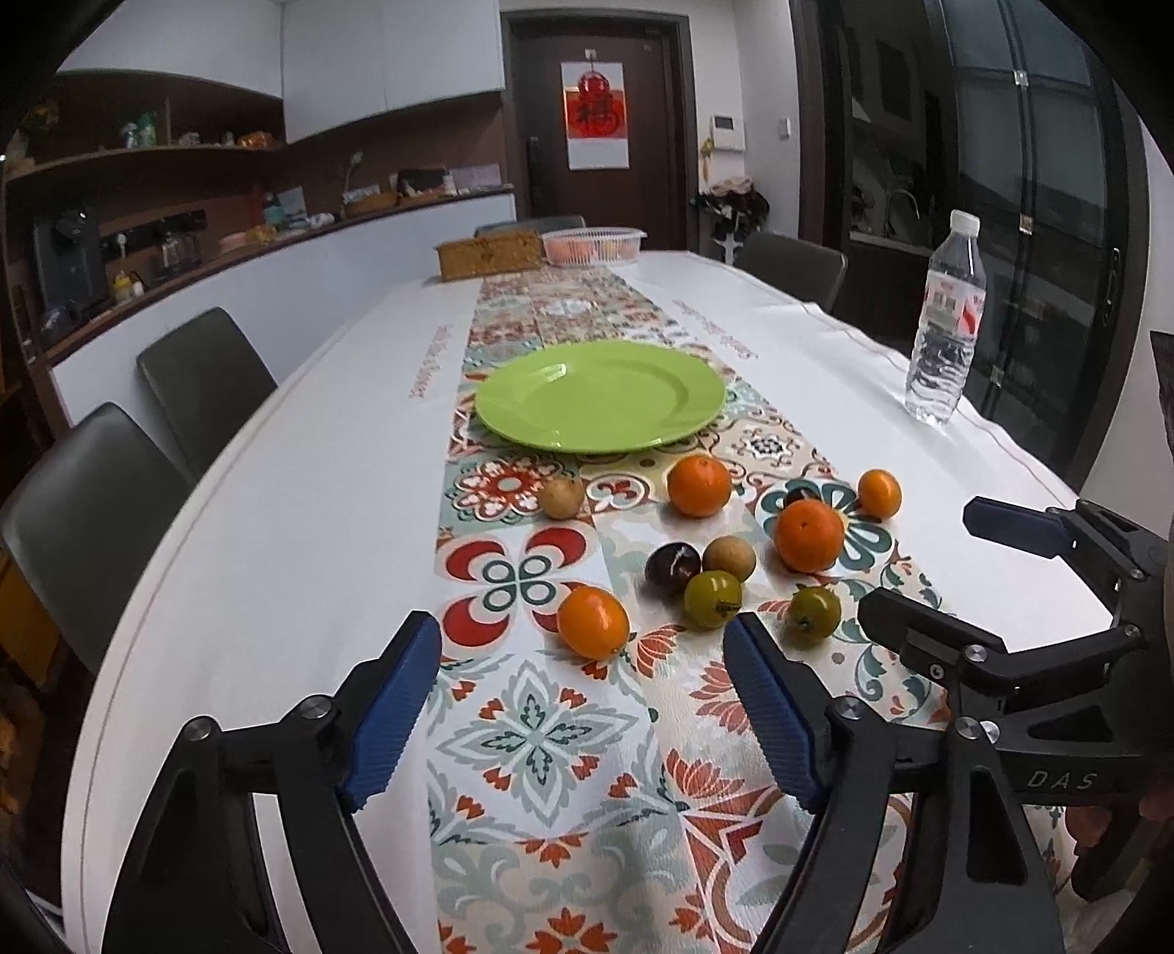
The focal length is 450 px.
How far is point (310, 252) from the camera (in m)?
1.410
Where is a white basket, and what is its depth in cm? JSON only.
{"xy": [569, 246], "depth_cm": 97.3}
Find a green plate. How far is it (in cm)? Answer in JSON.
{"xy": [593, 395], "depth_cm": 40.4}
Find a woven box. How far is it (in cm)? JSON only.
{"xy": [515, 249], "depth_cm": 96.7}
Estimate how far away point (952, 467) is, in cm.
30.2
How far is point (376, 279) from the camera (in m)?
1.727
